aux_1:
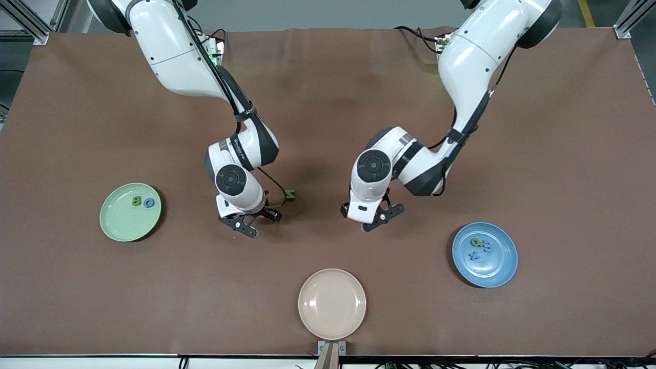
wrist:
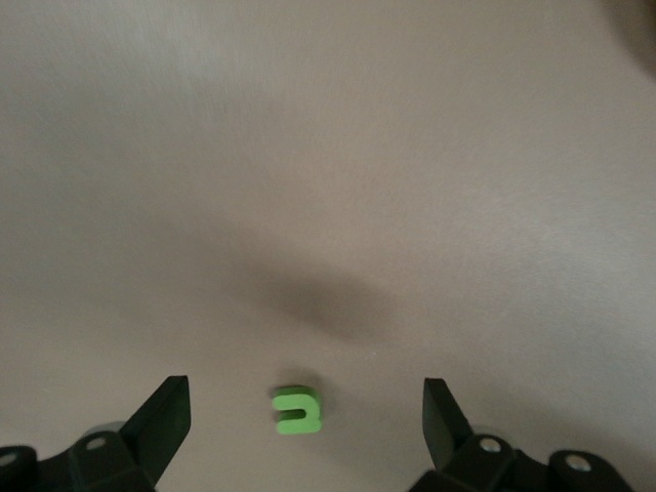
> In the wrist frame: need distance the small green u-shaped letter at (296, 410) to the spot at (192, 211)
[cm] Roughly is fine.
About 12 centimeters
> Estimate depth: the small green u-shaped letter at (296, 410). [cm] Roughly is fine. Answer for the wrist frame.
About 21 centimeters
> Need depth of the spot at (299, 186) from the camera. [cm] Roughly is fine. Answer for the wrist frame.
About 20 centimeters
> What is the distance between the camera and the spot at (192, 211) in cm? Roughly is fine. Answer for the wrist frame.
About 20 centimeters
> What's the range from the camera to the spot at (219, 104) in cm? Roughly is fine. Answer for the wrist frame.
About 19 centimeters
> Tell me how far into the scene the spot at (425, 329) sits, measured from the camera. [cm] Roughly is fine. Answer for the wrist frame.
About 21 centimeters
